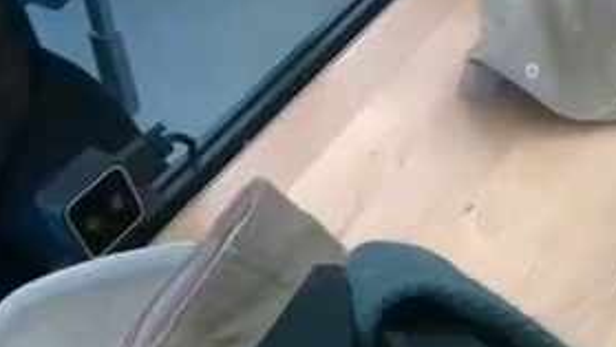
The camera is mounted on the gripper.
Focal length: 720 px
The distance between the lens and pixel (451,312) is 0.088 m.
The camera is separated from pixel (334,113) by 0.471 m.
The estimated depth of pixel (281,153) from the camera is 0.454 m.
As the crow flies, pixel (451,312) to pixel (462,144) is 0.358 m.
